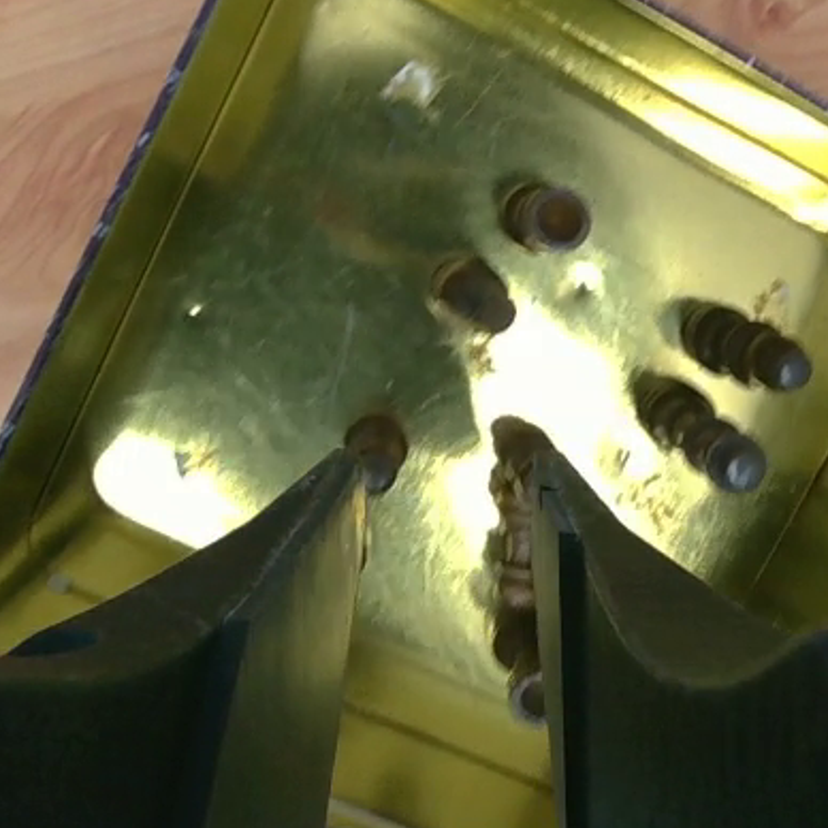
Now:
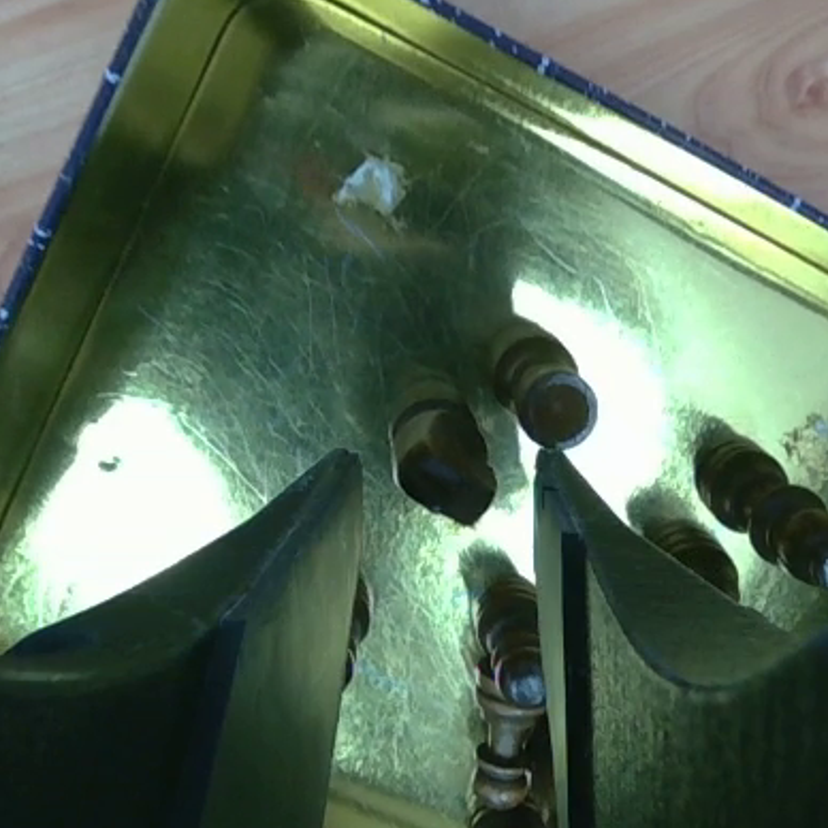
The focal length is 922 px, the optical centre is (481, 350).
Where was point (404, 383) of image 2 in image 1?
[437, 250]
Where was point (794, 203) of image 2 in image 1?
[749, 64]
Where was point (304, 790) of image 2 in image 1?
on the gripper
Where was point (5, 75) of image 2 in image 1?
out of view
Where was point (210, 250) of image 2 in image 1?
[279, 136]
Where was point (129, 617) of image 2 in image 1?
on the gripper
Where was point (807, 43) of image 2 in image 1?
out of view
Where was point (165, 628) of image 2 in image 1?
on the gripper
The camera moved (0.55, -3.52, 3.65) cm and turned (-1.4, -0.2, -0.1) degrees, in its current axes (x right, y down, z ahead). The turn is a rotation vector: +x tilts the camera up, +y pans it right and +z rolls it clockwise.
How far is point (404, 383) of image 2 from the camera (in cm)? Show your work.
In image 1: (437, 250)
Lens distortion: small
Without the rotation = (437, 250) rotated by (1.4, 0.2, 0.1) degrees = (440, 227)
Shift in y = 227 - 383 = -156 px
Pixels from centre = 227 - 350 = -123 px
Depth = (focal length × move down - pixels from centre × move ahead) / shift = (922 × (-3.52) - (-123) × 3.65) / (-156) = (-3245.44 - (-448.95)) / (-156) = -2796.49 / (-156) = 17.9 cm
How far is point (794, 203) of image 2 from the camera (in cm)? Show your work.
In image 1: (749, 64)
Lens distortion: small
Without the rotation = (749, 64) rotated by (1.4, 0.2, 0.1) degrees = (755, 39)
Shift in y = 39 - 203 = -164 px
Pixels from centre = 39 - 350 = -311 px
Depth = (focal length × move down - pixels from centre × move ahead) / shift = (922 × (-3.52) - (-311) × 3.65) / (-164) = (-3245.44 - (-1135.15)) / (-164) = -2110.29 / (-164) = 12.9 cm
